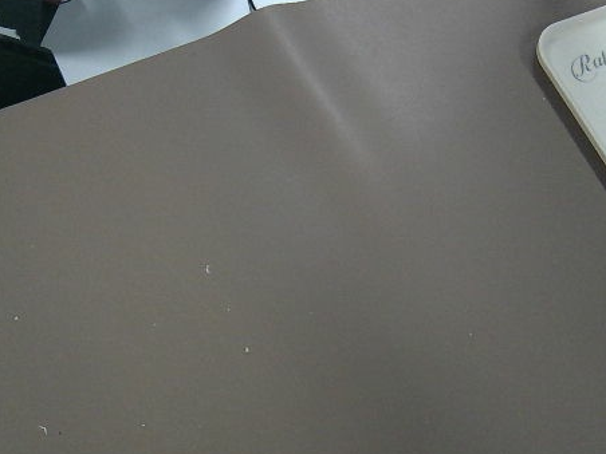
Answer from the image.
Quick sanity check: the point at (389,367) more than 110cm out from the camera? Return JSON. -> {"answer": false}
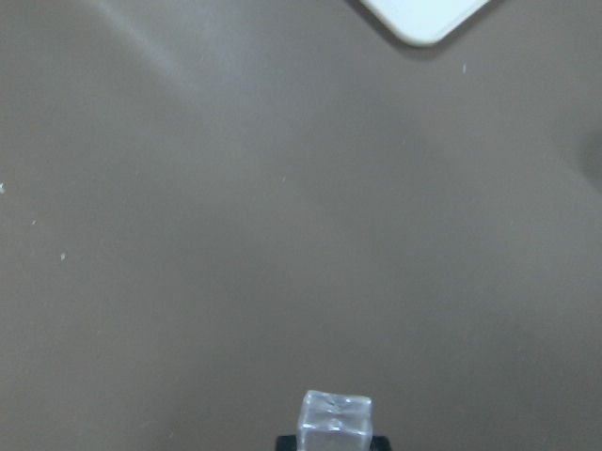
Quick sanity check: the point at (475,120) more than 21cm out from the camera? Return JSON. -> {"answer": true}
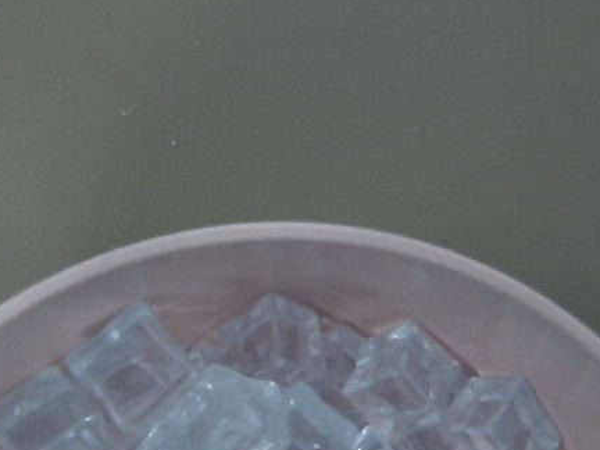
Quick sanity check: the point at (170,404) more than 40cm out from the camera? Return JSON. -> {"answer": false}
